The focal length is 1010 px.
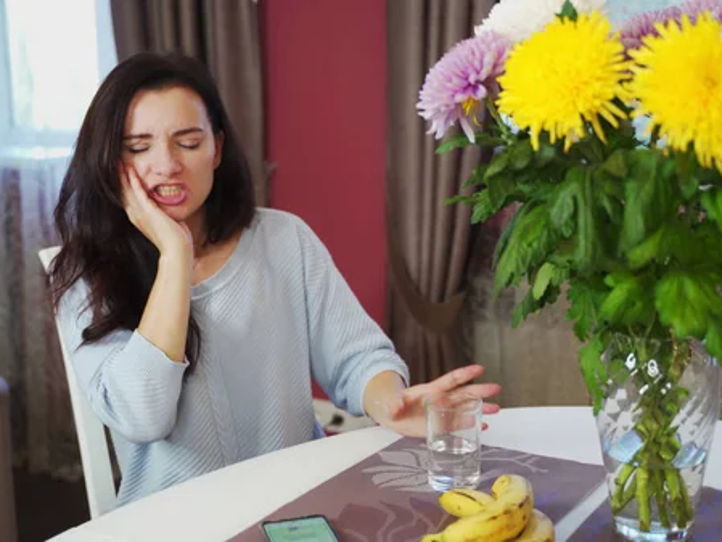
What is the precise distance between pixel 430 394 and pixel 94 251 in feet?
2.15

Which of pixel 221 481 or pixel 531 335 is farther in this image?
pixel 531 335

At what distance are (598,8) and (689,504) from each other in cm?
54

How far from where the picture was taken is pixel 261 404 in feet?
5.86

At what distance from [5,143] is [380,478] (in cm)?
232

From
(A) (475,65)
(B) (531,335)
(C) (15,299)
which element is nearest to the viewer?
(A) (475,65)

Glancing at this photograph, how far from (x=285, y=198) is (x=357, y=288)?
36cm

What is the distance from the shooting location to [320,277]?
1.89 meters

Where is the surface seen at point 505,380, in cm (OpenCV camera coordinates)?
(40, 30, 279)

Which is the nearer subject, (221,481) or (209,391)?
(221,481)

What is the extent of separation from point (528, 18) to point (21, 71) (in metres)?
2.48

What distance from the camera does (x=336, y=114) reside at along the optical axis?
2.97m

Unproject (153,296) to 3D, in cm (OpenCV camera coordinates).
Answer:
(-33, 4, 160)

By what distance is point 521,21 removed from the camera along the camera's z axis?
3.42ft

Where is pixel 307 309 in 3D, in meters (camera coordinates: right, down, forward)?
(-0.10, 0.07, 1.90)

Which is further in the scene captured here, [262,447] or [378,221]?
[378,221]

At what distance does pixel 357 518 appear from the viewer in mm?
1196

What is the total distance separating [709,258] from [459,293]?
69.9 inches

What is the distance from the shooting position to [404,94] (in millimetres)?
2747

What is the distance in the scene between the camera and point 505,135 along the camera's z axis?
1.05 metres

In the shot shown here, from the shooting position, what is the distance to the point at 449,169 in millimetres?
2665

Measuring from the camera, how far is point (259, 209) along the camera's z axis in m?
1.98

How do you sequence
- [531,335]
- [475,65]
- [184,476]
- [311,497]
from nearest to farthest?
[475,65] → [311,497] → [184,476] → [531,335]
